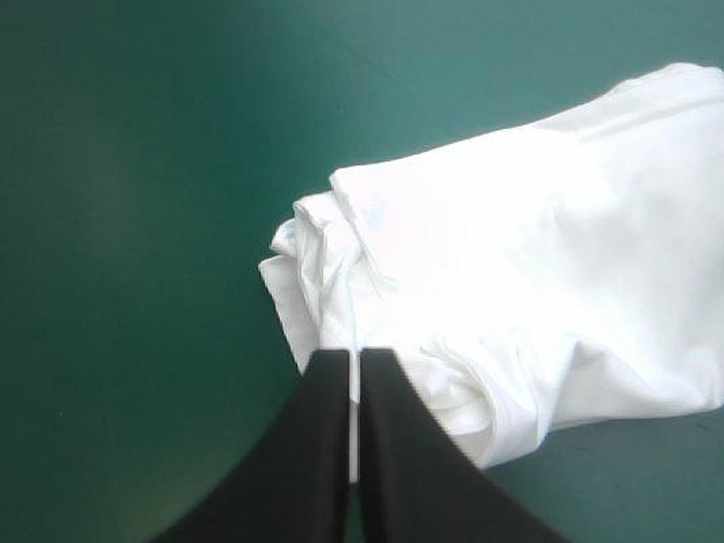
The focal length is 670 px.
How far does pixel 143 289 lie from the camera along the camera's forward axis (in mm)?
426

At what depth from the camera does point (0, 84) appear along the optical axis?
0.48 metres

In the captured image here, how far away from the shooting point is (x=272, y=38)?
447 millimetres

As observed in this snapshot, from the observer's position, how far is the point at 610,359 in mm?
336

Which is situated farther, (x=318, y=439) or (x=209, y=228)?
(x=209, y=228)

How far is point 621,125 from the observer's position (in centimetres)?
36.9

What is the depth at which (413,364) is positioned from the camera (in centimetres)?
32.1

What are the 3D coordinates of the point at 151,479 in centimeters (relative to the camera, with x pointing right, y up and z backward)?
(-12.2, -12.0, -40.1)

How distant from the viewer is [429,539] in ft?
0.22

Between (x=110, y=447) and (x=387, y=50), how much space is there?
0.30 meters

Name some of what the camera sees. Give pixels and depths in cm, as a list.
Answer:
- T-shirt (561, 268): 35.8 cm

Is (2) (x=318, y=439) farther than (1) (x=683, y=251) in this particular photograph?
No

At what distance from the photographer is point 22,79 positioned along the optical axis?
477 mm

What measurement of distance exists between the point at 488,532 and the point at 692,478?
333 mm

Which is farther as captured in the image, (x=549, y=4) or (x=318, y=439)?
(x=549, y=4)

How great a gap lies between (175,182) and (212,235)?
47 mm

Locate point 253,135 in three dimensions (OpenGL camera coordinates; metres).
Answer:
(-0.071, 0.090, -0.435)

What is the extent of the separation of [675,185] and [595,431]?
0.445 ft
